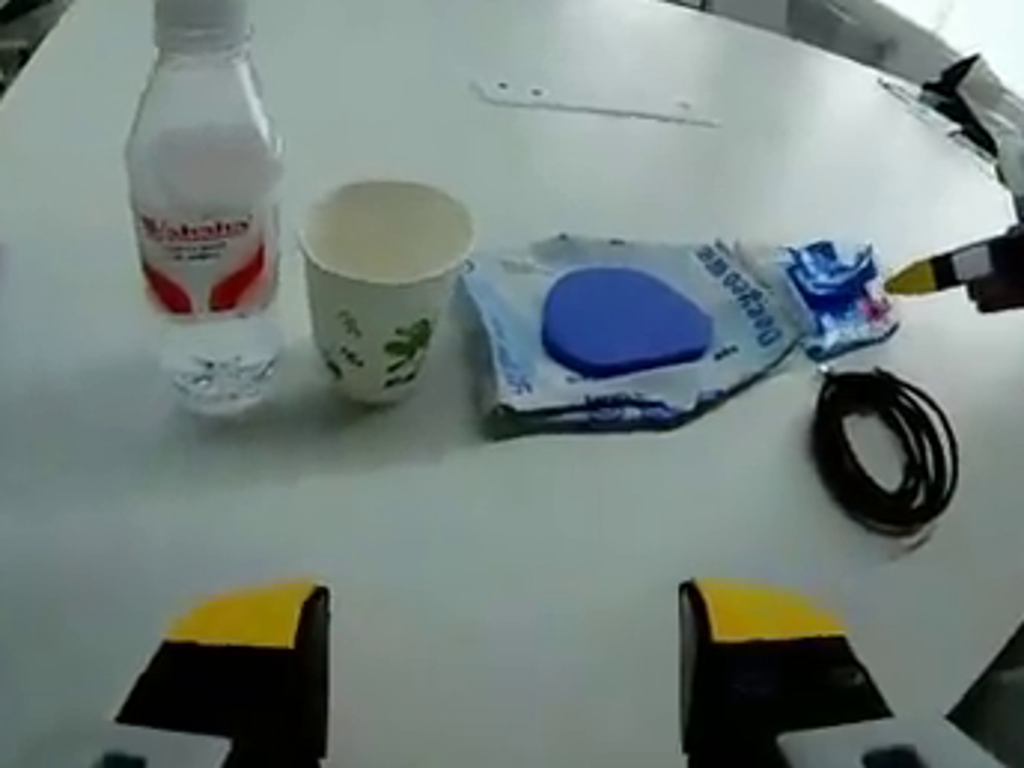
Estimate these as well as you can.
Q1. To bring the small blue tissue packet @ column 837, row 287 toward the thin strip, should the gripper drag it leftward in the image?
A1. Yes

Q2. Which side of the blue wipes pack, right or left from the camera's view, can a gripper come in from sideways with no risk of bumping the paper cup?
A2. Right

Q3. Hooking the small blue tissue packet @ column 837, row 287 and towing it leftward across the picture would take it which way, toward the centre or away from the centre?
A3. Toward the centre

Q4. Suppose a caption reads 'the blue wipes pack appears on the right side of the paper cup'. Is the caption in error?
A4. No

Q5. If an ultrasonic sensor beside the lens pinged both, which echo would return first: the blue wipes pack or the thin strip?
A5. The blue wipes pack

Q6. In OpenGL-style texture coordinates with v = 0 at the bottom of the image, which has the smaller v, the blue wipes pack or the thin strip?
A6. The blue wipes pack

